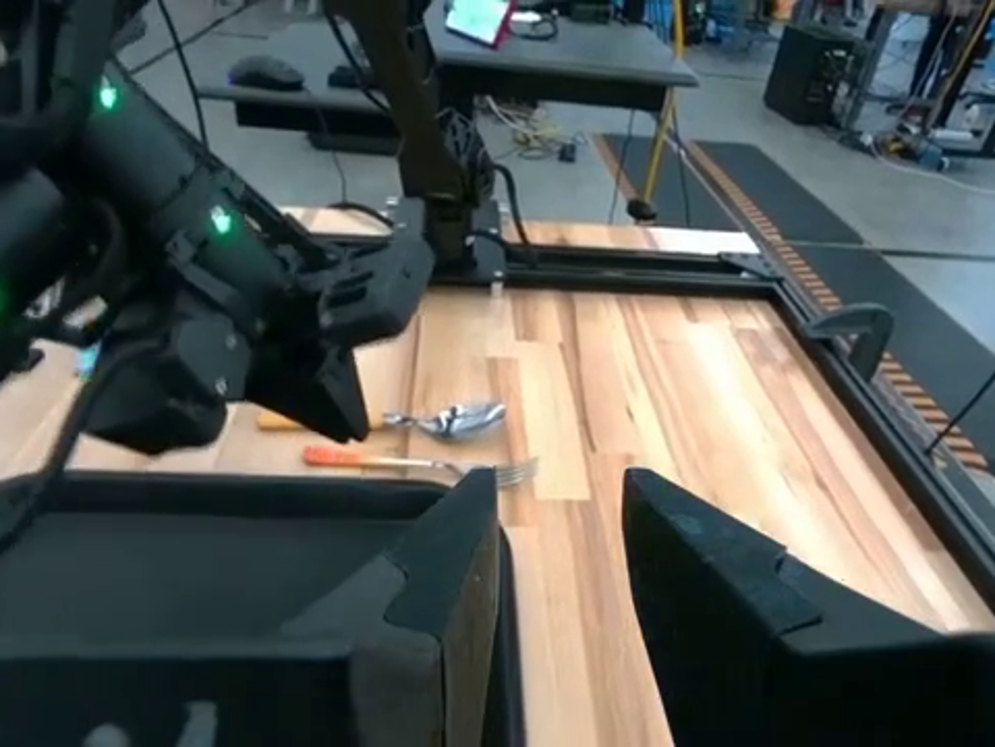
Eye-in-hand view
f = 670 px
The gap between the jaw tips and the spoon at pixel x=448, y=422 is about 42.1 cm.
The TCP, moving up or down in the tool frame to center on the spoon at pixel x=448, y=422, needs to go 16.0 cm down.
